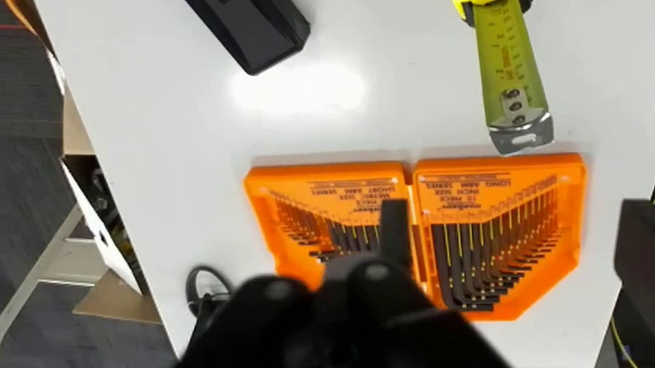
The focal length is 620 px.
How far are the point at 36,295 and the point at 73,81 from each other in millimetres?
2125

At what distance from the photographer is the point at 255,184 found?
1.653ft

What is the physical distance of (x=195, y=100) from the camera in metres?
0.479

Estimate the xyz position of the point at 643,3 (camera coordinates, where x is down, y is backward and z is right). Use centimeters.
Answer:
(-11.4, -37.1, 19.9)

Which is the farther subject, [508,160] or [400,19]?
[508,160]

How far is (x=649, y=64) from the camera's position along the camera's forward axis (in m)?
0.396

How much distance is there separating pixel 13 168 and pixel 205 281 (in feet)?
5.189

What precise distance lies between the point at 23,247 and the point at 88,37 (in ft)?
6.466

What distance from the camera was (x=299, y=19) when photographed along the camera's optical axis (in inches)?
16.07

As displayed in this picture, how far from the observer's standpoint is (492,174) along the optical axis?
461mm

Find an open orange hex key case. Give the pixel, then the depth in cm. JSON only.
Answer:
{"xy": [542, 279], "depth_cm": 52.4}

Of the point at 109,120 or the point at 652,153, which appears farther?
the point at 109,120

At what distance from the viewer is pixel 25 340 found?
258.9 centimetres

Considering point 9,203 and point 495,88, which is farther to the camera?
point 9,203

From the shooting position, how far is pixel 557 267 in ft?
1.683

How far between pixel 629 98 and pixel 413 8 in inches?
6.53

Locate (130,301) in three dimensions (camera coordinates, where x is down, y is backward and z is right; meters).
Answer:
(0.246, -1.374, -0.409)

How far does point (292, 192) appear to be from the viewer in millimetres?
502

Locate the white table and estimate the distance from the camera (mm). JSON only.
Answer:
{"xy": [614, 46], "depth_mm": 393}
